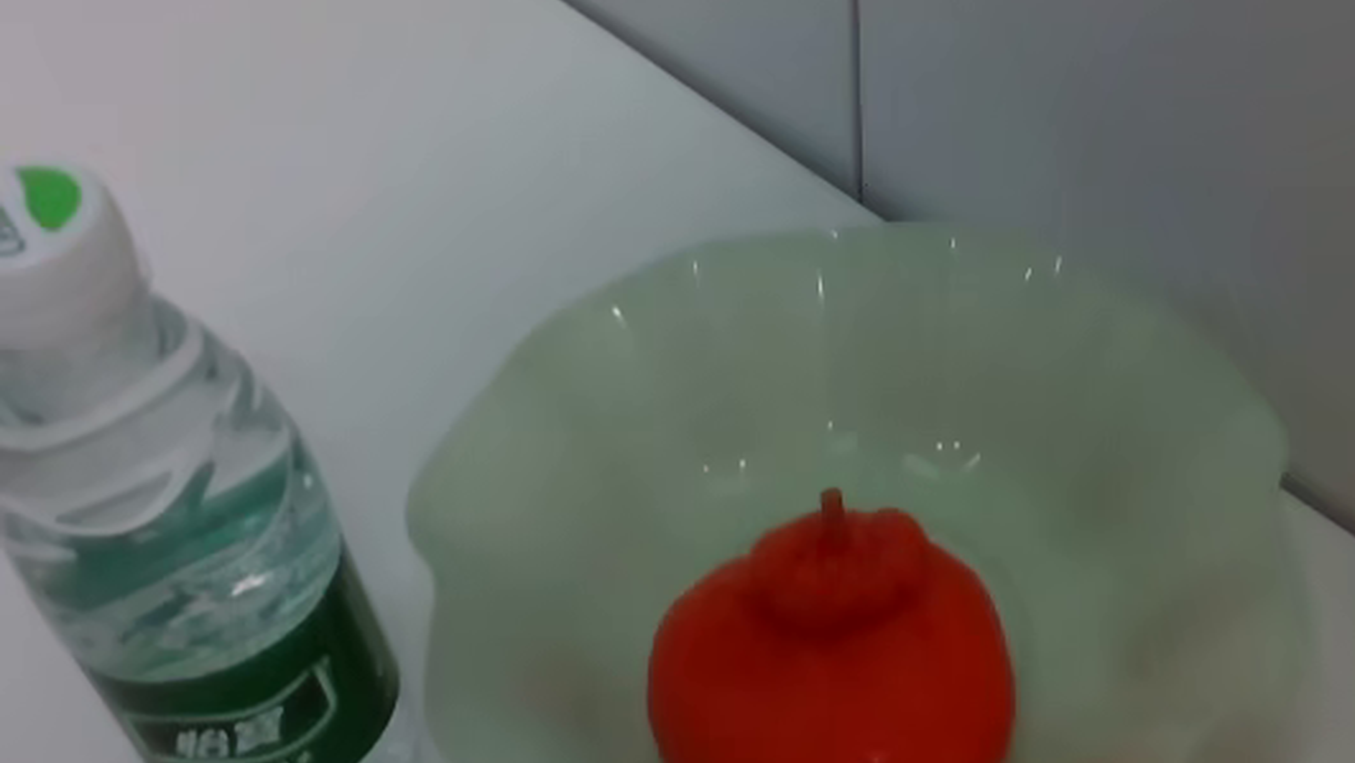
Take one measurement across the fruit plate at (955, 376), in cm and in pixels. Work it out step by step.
Actual span ≈ 20.1 cm
Edges: (433, 628), (1283, 533)
Span in pixels = √((1283 − 433)² + (628 − 533)²) = 855 px
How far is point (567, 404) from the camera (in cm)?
40.7
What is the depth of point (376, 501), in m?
0.453
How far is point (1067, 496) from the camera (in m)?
0.421
